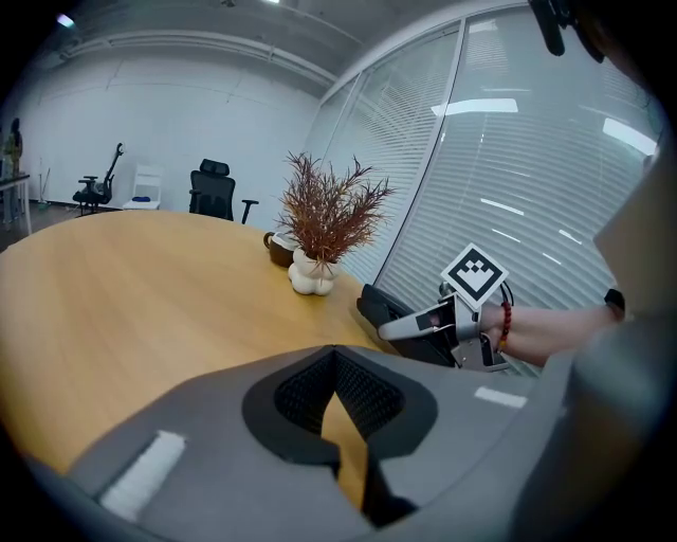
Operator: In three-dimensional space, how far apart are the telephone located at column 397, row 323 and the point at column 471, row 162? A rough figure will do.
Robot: Between the telephone located at column 397, row 323 and the point at column 471, row 162, the distance is 22 inches.
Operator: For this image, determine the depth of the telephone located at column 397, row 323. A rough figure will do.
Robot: In camera coordinates, the telephone located at column 397, row 323 has a depth of 8 inches.
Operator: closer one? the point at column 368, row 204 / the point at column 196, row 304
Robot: Of the point at column 368, row 204 and the point at column 196, row 304, the shallower in depth is the point at column 196, row 304.
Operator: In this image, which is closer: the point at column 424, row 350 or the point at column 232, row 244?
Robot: Between the point at column 424, row 350 and the point at column 232, row 244, the lens is nearest to the point at column 424, row 350.
